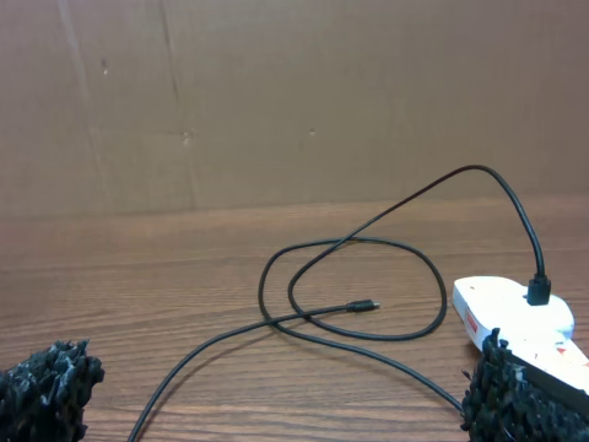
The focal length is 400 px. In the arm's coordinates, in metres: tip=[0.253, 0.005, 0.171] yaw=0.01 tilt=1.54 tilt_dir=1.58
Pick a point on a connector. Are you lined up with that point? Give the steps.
Connector: pixel (358, 306)
Going straight down, the gripper lands: below the image
Gap right in the image: about 0.060 m
Gap up in the image: about 0.242 m
Image right, in the arm's axes = (cos(yaw), sin(yaw)) = (cos(0.01), sin(0.01)) = (1.000, 0.010)
Image up, in the arm's axes = (-sin(yaw), cos(yaw)) = (-0.010, 1.000)
Move = gap right * image right + gap up * image up = 0.060 * (1.000, 0.010) + 0.242 * (-0.010, 1.000) = (0.058, 0.243) m
New position = tip + move = (0.253, 0.005) + (0.058, 0.243) = (0.311, 0.248) m
Length of the move = sqrt(0.058^2 + 0.243^2) = 0.250 m
Lined up (within 0.02 m)? 0.250 >= 0.02, so no
